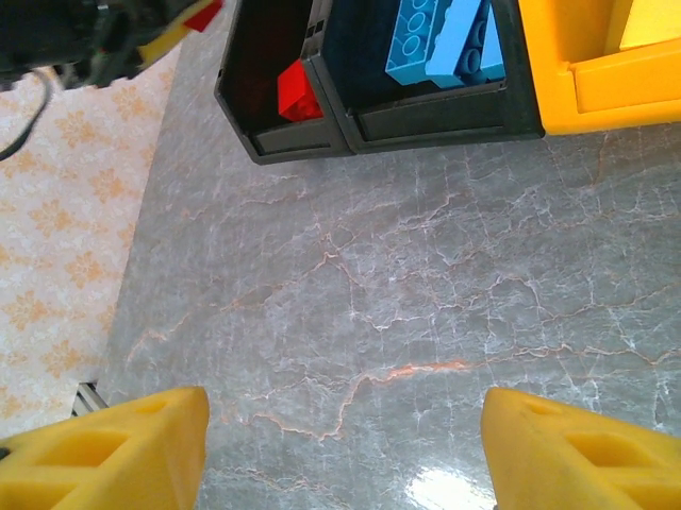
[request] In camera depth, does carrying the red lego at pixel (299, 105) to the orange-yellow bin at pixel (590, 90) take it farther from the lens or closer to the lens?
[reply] Closer.
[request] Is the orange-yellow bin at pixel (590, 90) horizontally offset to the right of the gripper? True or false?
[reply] True.
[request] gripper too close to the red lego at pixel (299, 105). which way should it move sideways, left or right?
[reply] Right.
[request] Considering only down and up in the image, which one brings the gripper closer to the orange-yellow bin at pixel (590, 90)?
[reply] Up.
